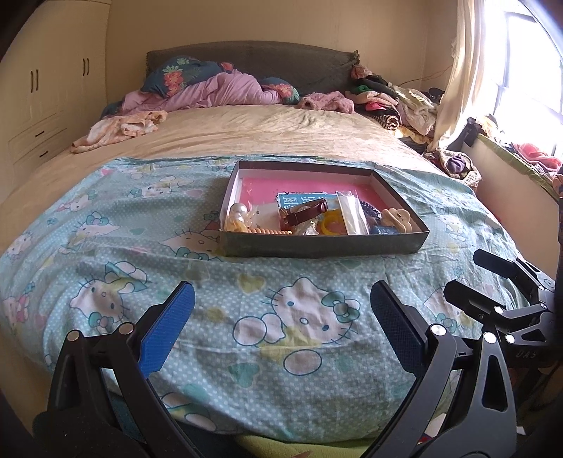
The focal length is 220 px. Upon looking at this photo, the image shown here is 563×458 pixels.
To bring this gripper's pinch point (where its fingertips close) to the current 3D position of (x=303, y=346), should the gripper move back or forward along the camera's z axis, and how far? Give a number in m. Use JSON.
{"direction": "forward", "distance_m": 0.056}

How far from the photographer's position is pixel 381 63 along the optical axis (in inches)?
68.13

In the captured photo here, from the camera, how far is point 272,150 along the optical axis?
59.1 centimetres

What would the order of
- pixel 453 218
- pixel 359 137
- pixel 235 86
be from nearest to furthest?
pixel 453 218 < pixel 359 137 < pixel 235 86

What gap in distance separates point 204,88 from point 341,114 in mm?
964

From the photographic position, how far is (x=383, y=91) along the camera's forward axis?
1483 mm

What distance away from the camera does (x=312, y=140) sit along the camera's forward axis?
72.0cm

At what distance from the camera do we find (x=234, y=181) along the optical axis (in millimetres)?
372

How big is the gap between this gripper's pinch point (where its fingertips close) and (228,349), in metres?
0.105

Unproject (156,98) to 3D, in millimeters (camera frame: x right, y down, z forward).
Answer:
(-813, -818, 1064)

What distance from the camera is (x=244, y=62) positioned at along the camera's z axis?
5.263 ft

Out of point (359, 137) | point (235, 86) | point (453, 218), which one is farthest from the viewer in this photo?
point (235, 86)

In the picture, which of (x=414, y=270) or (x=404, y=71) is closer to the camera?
(x=414, y=270)

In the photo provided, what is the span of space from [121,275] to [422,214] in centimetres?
52.3

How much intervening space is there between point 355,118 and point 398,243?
1.270 meters

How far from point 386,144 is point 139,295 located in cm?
101.1

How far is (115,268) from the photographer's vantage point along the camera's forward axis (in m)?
0.210

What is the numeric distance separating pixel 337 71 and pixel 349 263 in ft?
7.001

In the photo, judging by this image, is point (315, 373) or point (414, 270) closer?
point (315, 373)

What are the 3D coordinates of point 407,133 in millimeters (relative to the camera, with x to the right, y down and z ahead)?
(1080, -771, 1496)

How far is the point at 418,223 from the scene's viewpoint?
0.303 metres

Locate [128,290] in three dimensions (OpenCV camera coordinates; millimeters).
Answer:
(-176, 77, 197)

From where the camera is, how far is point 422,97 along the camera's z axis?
1.454m

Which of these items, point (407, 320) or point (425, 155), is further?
point (425, 155)

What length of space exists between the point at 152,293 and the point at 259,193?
0.818ft

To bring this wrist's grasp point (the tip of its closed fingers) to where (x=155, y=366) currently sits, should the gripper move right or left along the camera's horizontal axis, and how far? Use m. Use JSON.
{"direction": "left", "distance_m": 0.049}

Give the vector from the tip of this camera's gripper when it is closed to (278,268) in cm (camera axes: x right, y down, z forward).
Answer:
(-0.2, 1.7, 12.3)
